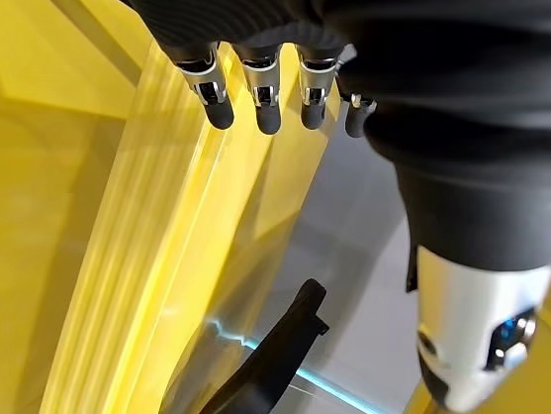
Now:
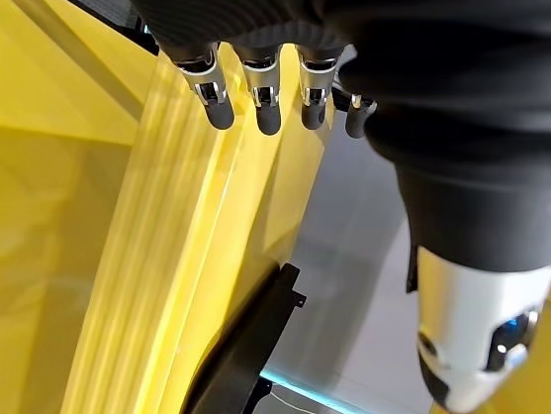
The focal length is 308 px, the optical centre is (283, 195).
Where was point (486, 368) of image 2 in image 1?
on the gripper
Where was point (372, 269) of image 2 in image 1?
[370, 259]
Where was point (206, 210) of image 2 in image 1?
[190, 197]
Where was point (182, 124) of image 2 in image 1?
[170, 113]
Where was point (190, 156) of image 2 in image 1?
[176, 145]
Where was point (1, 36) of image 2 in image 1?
[13, 8]
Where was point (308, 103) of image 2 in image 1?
on the gripper
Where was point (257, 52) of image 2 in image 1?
on the gripper
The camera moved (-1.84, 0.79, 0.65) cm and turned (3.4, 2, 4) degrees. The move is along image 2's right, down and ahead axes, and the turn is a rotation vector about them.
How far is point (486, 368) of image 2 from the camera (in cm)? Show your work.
Same point in image 1: it moves with the camera, so can't triangulate
Depth by eye ≈ 6.5 cm
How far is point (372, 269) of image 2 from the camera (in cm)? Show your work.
Same point in image 1: (370, 259)
Lens distortion: small
With the camera's turn undone = (370, 259) rotated by (-3.4, -2, -4) degrees = (364, 272)
Shift in x = 364 − 372 = -8 px, too small to triangulate
Depth by eye ≈ 79.4 cm
